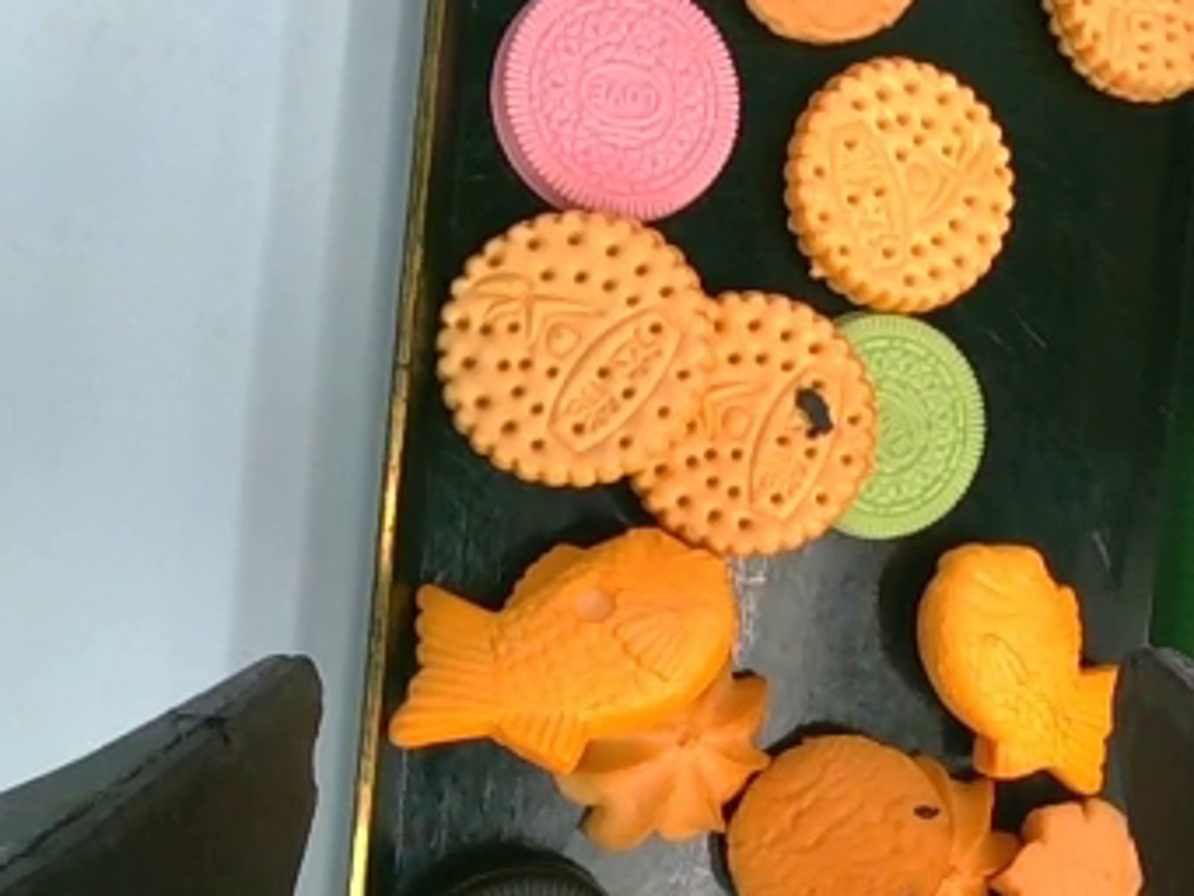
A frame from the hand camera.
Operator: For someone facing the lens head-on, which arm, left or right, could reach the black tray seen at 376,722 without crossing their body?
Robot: right
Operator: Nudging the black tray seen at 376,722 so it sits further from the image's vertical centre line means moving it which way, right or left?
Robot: left
